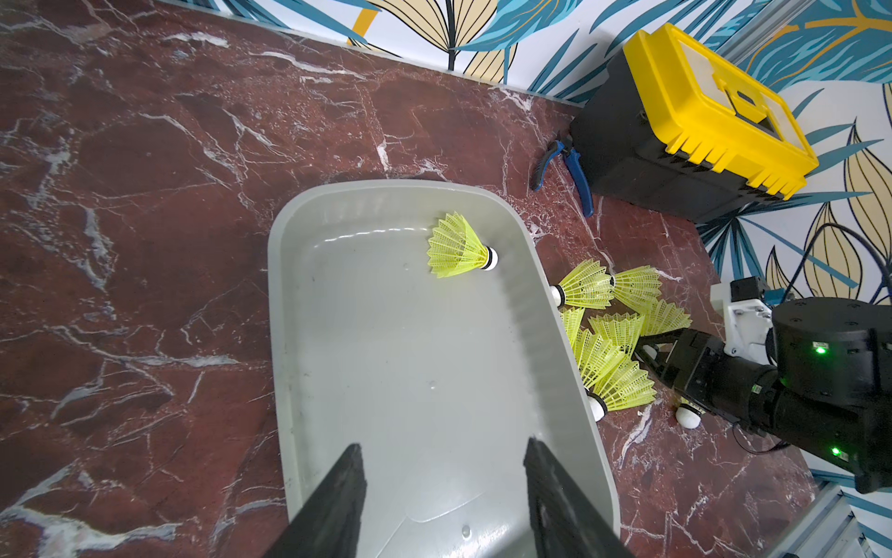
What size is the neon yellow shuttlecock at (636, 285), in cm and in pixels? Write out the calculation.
Real size ≈ 5.7 cm
Edges: (631, 269), (645, 310)
Size in the image = √((645 - 631)² + (310 - 269)²) = 43 px
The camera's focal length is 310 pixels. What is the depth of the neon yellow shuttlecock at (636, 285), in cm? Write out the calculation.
Depth = focal length · real size / size in the image = 310 · 5.7 / 43 = 41.1 cm
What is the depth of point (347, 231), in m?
0.318
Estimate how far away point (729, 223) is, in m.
0.640
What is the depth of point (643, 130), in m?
0.416
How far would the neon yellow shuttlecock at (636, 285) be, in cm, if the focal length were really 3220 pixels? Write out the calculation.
Depth = focal length · real size / size in the image = 3220 · 5.7 / 43 = 426.8 cm
